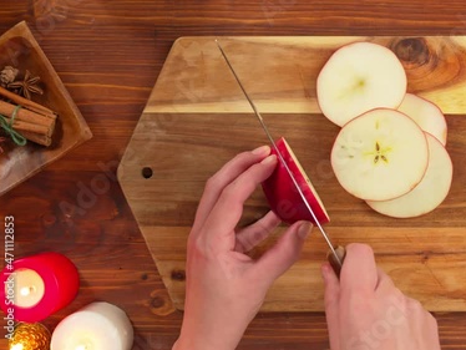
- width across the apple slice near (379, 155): 7.6 cm
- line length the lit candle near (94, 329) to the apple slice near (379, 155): 26.2 cm
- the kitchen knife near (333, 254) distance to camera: 63.6 cm
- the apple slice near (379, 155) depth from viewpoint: 68.9 cm
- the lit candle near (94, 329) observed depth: 68.9 cm
